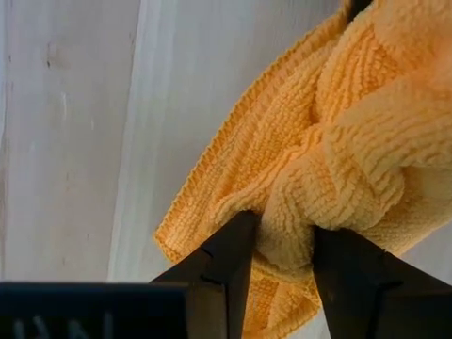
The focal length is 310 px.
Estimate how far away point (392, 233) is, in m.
0.100
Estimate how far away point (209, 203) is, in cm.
12.7
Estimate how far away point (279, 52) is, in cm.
11.0
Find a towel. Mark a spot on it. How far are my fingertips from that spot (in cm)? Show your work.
Where the fingertips would meet: pixel (284, 225), depth ~ 11.0 cm
Towel: pixel (395, 117), depth ~ 8.2 cm
Forward = object depth - fingertip depth = 8.2 - 11.0 = -2.8 cm
Right of the fingertips ~ 2.8 cm
Down from the fingertips ~ -3.4 cm
Distance = sqrt(forward**2 + right**2 + down**2) = sqrt((-2.8)**2 + 2.8**2 + (-3.4)**2) = 5.2 cm
